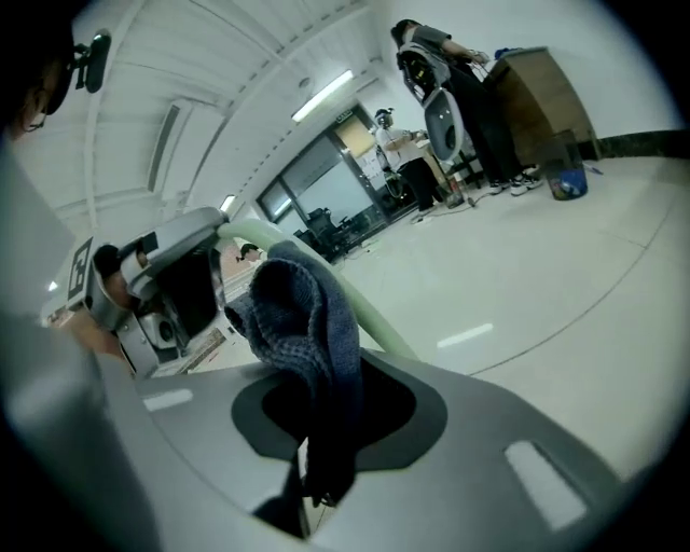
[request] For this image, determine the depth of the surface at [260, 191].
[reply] 390.7 cm
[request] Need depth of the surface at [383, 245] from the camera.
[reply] 177.8 cm
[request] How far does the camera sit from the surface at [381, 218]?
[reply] 336.6 cm
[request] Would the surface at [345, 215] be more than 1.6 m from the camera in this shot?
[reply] Yep
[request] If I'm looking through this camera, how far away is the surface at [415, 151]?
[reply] 165.7 cm
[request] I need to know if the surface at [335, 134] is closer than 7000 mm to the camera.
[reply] Yep
